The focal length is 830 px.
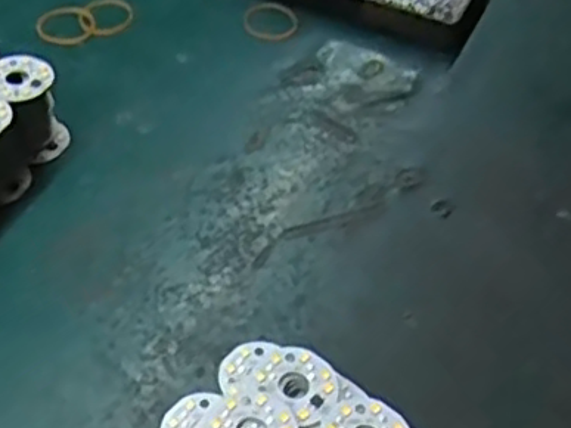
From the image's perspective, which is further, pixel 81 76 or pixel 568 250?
pixel 81 76

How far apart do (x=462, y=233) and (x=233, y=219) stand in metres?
0.10

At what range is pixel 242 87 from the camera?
43.2 centimetres

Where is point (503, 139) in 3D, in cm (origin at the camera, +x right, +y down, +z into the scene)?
(10.8, -3.7, 41.7)

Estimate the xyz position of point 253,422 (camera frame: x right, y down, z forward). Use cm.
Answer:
(-1.1, 7.0, 28.2)

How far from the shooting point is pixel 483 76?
0.45 meters

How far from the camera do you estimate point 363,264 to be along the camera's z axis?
35.8 cm

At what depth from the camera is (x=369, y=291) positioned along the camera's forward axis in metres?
0.35

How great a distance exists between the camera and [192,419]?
29.9cm

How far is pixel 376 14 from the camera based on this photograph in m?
0.47

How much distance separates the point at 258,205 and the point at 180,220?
3.7 cm

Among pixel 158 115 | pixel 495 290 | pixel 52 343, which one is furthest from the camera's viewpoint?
pixel 158 115

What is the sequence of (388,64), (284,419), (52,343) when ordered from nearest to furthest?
(284,419) < (52,343) < (388,64)

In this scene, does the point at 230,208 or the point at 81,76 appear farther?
the point at 81,76

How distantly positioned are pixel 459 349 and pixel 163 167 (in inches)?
6.12

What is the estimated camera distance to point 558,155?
0.42 meters

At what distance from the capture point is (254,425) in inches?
11.08

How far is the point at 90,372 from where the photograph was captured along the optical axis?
1.015 ft

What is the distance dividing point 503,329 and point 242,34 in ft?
0.72

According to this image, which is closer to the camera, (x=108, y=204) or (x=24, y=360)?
(x=24, y=360)

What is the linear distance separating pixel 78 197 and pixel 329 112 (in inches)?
5.30

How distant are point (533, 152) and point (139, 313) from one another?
0.691ft

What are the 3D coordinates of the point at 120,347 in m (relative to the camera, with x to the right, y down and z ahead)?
(-0.064, 0.051, 0.318)
